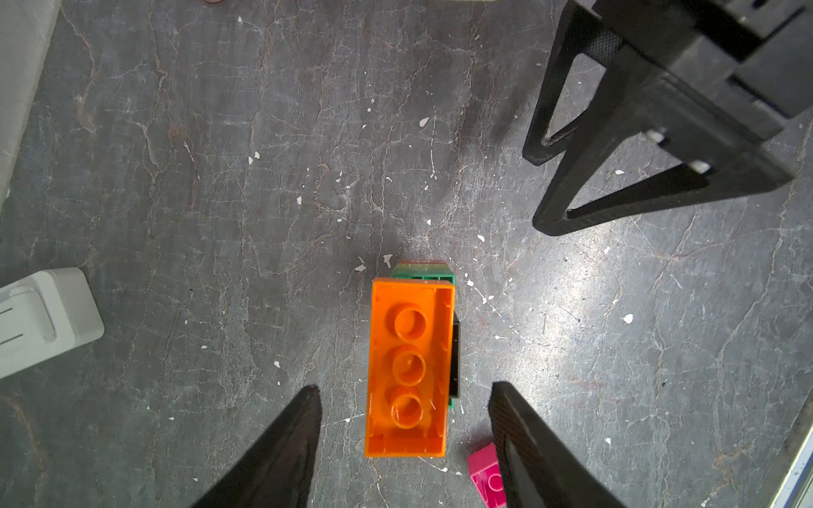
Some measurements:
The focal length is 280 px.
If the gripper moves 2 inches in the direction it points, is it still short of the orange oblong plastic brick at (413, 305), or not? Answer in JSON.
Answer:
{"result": false}
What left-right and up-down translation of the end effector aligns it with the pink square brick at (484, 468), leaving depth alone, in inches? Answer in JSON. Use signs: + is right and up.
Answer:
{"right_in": 2.4, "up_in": -6.3}
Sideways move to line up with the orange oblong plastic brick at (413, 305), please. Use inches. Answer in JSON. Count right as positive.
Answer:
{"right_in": 0.1}
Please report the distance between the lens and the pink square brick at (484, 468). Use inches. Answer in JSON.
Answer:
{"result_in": 8.8}
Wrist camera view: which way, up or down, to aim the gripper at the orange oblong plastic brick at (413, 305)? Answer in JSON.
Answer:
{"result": "up"}
